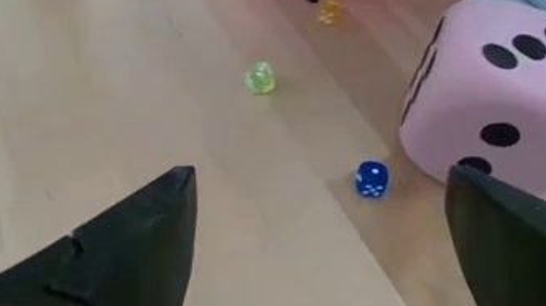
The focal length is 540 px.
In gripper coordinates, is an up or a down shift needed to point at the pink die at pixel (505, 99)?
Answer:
down
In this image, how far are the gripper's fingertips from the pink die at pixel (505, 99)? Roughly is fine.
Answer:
16cm
